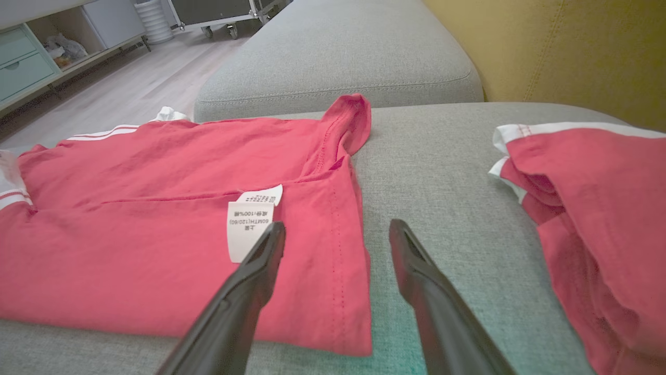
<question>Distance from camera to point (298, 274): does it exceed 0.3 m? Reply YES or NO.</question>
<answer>NO</answer>
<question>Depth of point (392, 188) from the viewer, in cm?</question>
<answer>around 18.4 cm</answer>
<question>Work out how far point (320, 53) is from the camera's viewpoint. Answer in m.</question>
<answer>around 0.481 m</answer>
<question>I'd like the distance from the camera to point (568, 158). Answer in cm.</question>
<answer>around 13.6 cm</answer>
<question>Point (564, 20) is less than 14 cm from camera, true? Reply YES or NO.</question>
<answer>NO</answer>
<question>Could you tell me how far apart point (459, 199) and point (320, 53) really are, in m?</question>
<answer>around 0.436 m</answer>
